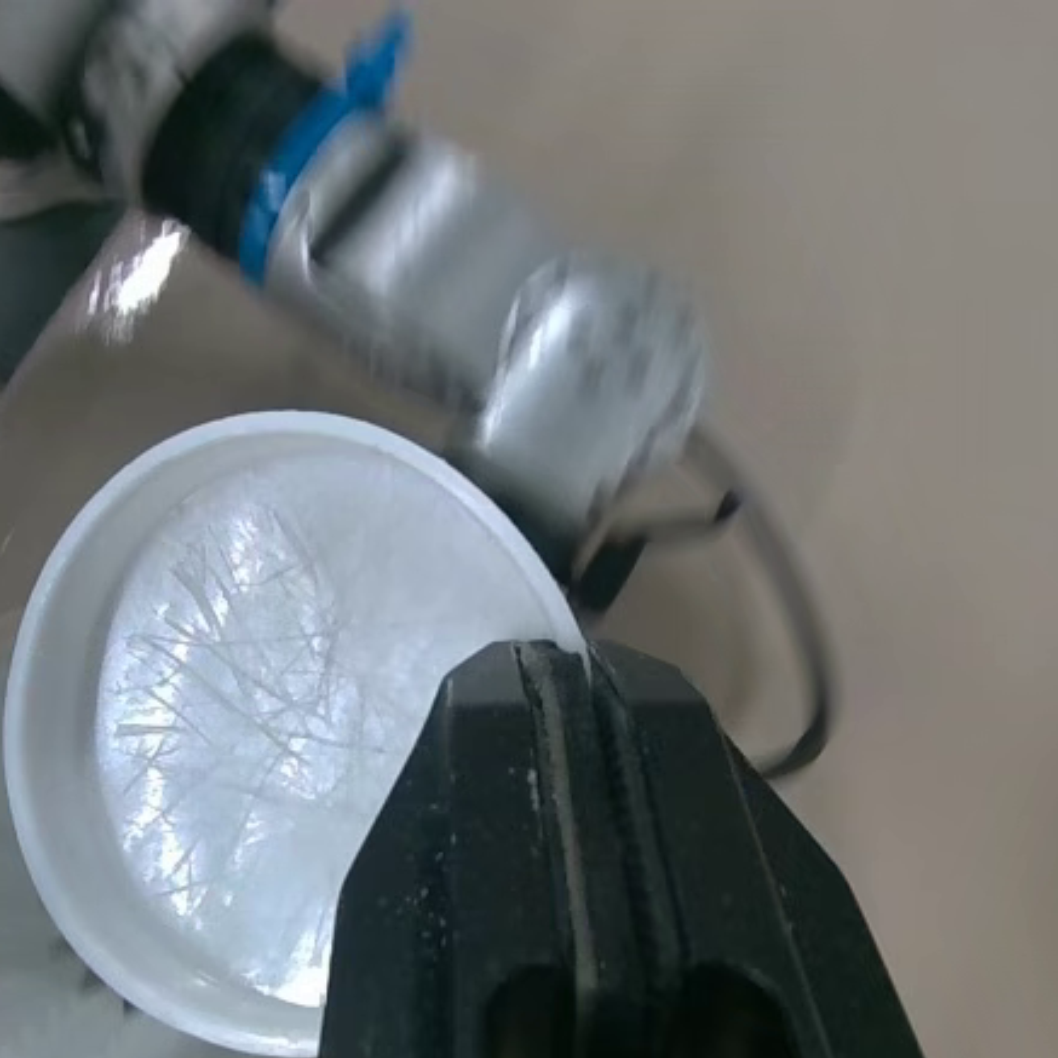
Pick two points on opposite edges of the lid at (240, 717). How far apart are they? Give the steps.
Real size ≈ 7.2 cm
Endpoints: (80, 957), (421, 448)
Size in pixels = √((421 - 80)² + (957 - 448)²) = 613 px
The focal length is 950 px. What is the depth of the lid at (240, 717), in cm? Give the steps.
Distance = focal length · real size / size in pixels = 950 · 7.2 / 613 = 11.2 cm
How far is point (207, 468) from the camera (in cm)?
11.6
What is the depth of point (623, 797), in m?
0.066
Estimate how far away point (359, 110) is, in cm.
22.4
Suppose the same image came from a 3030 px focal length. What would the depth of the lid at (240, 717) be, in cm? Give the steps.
Distance = focal length · real size / size in pixels = 3030 · 7.2 / 613 = 35.6 cm
